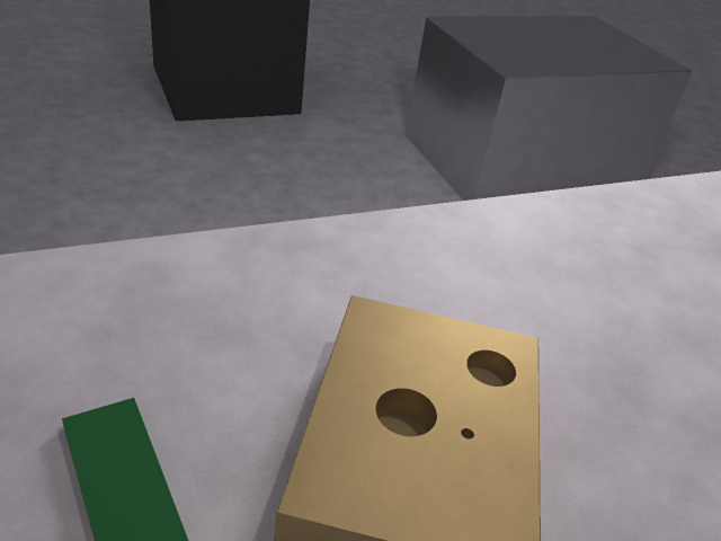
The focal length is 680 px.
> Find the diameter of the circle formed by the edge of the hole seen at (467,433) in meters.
0.005m
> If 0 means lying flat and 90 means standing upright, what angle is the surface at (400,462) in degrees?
0 degrees
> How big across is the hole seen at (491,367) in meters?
0.022m
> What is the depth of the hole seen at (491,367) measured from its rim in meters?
0.011m
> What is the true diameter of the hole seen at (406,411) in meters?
0.024m
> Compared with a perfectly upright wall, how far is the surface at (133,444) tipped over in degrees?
90 degrees
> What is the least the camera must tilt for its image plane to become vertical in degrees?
37 degrees
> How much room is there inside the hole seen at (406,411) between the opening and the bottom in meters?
0.016m
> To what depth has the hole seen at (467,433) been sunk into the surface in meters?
0.005m
